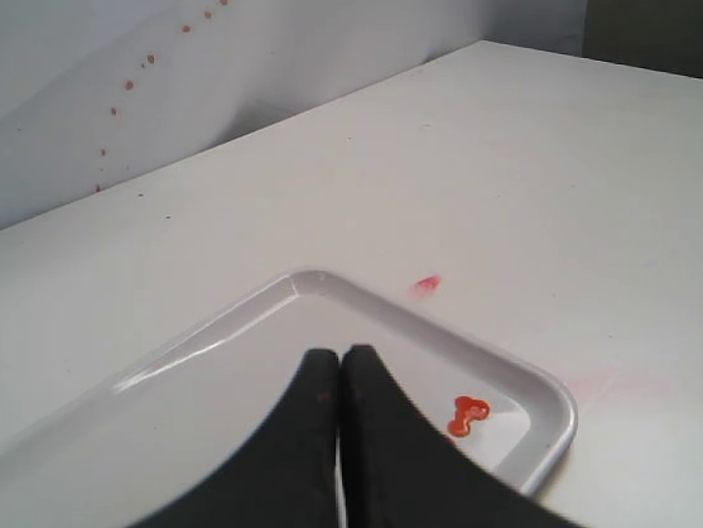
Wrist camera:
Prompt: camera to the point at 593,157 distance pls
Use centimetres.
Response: 52.8 cm.

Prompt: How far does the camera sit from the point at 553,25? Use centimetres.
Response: 91.8 cm.

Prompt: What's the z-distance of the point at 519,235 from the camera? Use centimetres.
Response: 43.7 cm.

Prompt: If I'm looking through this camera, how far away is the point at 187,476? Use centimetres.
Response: 28.2 cm.

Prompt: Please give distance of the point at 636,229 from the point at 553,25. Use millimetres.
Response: 592 mm.

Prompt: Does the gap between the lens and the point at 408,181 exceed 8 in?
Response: Yes.

